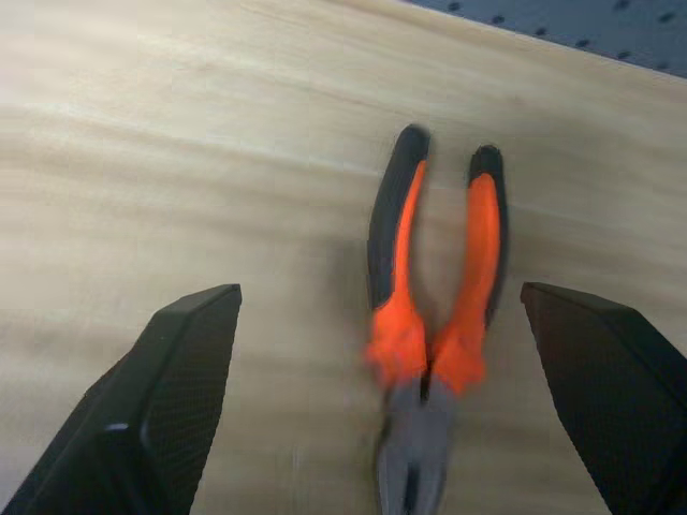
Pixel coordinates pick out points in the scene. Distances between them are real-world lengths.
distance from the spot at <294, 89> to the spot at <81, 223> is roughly 10 centimetres
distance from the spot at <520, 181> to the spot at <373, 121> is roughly 7 centimetres
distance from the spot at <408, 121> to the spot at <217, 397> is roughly 15 centimetres
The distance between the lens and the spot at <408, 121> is 19 centimetres.
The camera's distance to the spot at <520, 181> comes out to 19 centimetres.
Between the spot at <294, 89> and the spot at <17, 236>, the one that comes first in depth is the spot at <17, 236>.
